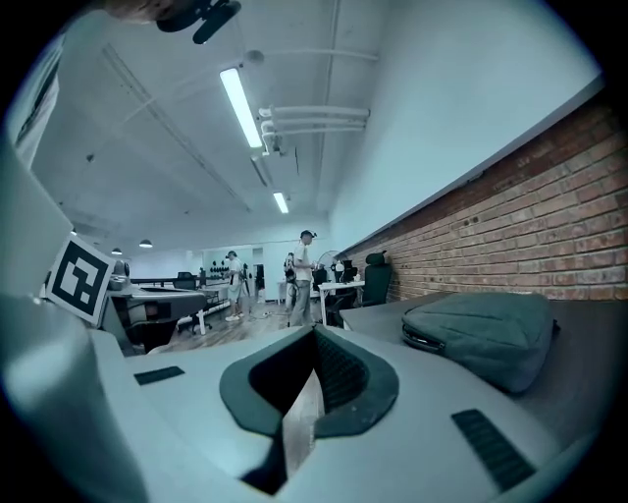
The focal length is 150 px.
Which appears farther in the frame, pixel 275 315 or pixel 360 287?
pixel 275 315

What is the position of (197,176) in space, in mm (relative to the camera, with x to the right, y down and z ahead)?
(-2636, -1708, 2600)

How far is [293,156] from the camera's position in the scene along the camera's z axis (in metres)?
2.076

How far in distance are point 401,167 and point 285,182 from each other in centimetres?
224.5

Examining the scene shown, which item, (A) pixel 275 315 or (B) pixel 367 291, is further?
(A) pixel 275 315

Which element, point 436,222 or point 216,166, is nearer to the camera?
point 436,222

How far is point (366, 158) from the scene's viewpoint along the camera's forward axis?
5.371ft

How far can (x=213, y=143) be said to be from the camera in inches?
75.92

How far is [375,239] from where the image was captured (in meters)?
1.989

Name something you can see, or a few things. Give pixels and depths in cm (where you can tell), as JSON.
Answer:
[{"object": "dark slit", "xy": [426, 340], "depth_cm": 28.8}, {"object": "bag", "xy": [486, 328]}]

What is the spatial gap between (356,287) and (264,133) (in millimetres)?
2428

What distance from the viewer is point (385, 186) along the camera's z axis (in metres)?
1.335

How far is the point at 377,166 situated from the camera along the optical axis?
1412 mm

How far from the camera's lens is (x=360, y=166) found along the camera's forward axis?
1844mm

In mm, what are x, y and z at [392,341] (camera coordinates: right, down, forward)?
(257, 298, 425)

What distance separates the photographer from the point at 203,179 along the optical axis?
9.012 ft

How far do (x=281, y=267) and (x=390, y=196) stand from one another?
12.421 ft

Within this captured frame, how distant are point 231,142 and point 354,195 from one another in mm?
2295
